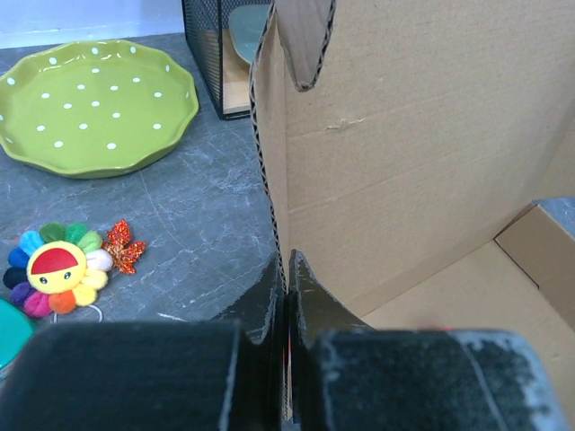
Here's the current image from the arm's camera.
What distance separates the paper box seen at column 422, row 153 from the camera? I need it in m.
0.190 meters.
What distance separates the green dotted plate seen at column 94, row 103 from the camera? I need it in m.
0.365 meters.
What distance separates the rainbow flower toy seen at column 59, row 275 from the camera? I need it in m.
0.256 meters.
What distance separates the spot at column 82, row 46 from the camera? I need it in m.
0.390 meters.
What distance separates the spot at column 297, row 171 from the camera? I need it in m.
0.150 meters.
